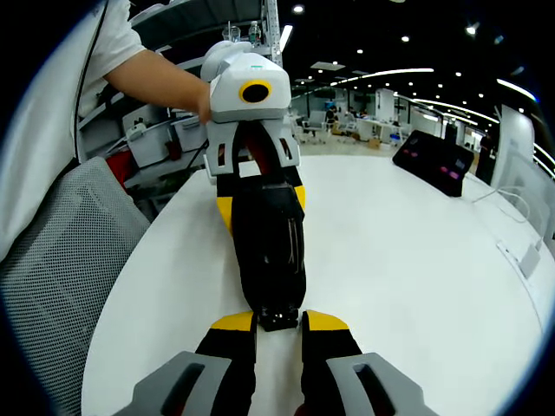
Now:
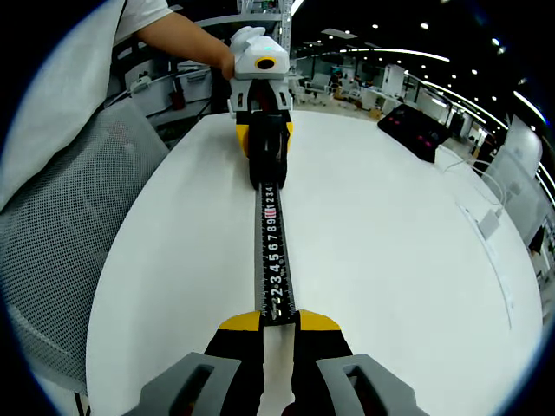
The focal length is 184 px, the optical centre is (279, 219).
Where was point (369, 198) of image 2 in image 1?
[418, 289]
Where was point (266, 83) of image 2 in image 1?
[259, 126]
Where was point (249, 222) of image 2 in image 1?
hidden
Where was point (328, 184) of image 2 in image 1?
[362, 277]
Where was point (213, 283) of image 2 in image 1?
out of view
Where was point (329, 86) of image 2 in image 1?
[326, 122]
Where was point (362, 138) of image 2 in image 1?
[383, 183]
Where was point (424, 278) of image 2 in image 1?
out of view
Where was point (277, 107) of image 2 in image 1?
[279, 164]
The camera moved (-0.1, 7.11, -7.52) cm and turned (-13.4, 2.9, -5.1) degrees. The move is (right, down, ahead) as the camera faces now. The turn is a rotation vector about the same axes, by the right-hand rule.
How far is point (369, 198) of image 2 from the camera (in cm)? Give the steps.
Same point in image 1: (418, 289)
Lens distortion: too large to triangulate
Depth by eye ≈ 21.9 cm
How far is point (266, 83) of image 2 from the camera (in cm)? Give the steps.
Same point in image 1: (259, 126)
Lens distortion: too large to triangulate
Depth by eye ≈ 22.1 cm
